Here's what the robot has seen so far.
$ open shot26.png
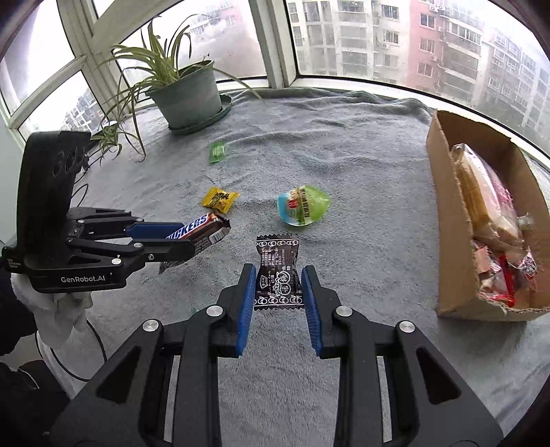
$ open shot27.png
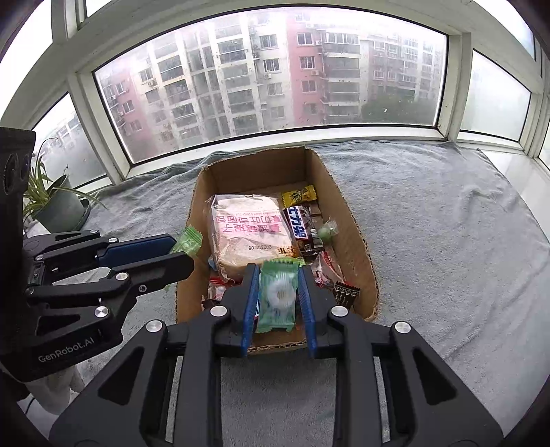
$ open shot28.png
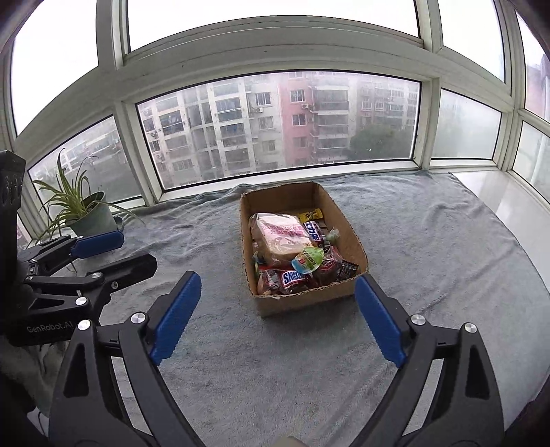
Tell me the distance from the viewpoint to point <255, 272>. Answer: 32.4 cm
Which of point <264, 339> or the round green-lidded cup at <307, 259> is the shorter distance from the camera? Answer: Point <264, 339>
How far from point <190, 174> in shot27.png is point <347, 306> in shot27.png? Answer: 36.5 cm
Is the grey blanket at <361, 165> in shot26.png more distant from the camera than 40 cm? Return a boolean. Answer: False
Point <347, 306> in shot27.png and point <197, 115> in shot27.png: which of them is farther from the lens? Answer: Point <197, 115> in shot27.png
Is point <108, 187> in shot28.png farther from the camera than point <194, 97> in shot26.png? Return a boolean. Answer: True
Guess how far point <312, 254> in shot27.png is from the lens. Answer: 23.6 cm
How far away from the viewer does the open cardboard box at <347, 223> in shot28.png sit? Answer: 33.3 cm
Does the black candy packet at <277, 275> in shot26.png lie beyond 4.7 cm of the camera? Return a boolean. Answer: True
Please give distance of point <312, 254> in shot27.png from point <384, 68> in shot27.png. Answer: 42.1 cm
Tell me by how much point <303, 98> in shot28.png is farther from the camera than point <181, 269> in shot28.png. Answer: 11.3 cm
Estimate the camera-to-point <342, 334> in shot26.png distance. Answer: 6.6 cm
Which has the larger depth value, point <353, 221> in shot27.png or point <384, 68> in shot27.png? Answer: Point <384, 68> in shot27.png
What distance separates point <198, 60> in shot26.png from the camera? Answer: 42.2 cm
